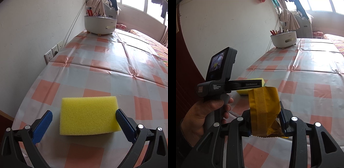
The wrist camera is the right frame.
In the comparison between the sponge at pixel <242, 92> and the spot at pixel <227, 63>, the closer to the camera is the spot at pixel <227, 63>.
Relative to the camera, the yellow-brown snack wrapper at pixel <264, 107> sits at a depth of 3.3 inches.
From the camera's viewpoint, the closer of the tablecloth at pixel <317, 90> and the spot at pixel <291, 44> is the tablecloth at pixel <317, 90>.
distance from the yellow-brown snack wrapper at pixel <264, 107> to the spot at pixel <265, 65> is roughly 13.7 inches
As far as I can tell, the spot at pixel <285, 58> is 16.1 inches from the camera.
The image puts the spot at pixel <262, 46> at a depth of 34.2 inches.
The depth at the spot at pixel <313, 39> is 22.8 inches.
